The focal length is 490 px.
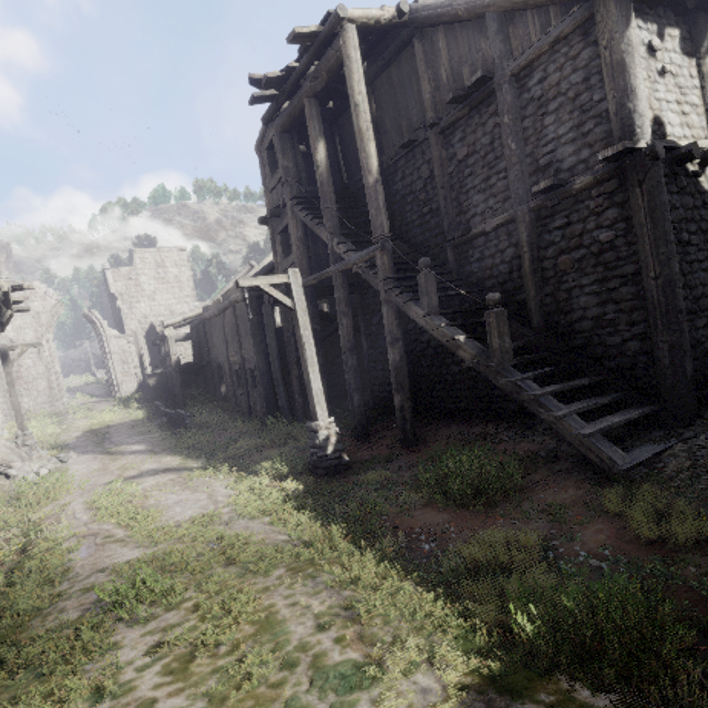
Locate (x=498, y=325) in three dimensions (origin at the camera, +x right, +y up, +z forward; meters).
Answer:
(2.71, 0.48, 9.46)

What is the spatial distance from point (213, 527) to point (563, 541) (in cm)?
566

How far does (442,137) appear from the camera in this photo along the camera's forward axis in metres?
13.3

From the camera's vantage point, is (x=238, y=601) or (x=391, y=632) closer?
(x=391, y=632)

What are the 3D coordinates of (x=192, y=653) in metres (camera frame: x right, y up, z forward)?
(-1.69, -3.12, 4.74)

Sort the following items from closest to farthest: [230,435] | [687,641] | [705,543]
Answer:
1. [687,641]
2. [705,543]
3. [230,435]

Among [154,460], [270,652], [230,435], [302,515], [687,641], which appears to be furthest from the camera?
[230,435]

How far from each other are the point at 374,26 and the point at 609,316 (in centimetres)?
925

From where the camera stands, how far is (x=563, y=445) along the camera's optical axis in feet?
31.5

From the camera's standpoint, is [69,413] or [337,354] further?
[69,413]

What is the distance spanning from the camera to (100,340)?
121ft

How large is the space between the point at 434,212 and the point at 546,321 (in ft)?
15.4

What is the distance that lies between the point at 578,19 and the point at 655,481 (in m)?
8.40

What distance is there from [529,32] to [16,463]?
776 inches

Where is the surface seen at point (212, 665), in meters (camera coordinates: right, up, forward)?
(-1.40, -3.07, 4.48)

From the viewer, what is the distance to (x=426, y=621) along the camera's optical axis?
14.8 feet

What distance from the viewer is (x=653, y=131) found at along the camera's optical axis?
9.34 meters

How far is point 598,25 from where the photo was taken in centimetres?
945

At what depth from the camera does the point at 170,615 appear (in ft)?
18.4

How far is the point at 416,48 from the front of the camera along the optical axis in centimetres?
1360

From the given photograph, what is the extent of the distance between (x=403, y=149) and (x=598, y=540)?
1189cm

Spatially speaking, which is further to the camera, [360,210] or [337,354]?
[337,354]

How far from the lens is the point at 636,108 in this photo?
9.03 meters
